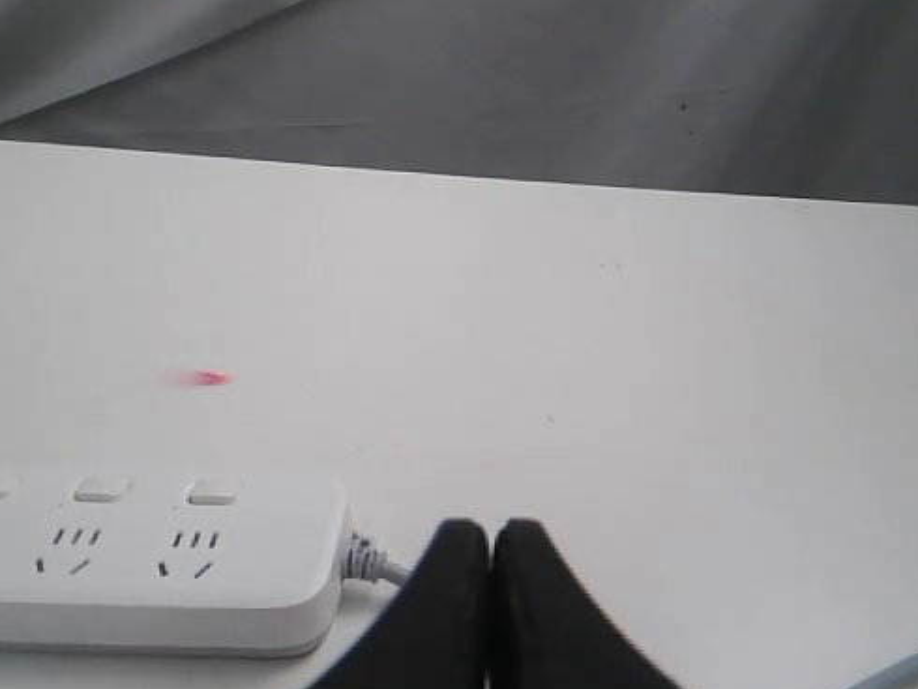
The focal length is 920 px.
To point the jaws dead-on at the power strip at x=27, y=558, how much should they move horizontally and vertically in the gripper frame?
15.2 centimetres to the left / 9.5 centimetres down.
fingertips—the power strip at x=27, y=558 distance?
About 25.0 centimetres.
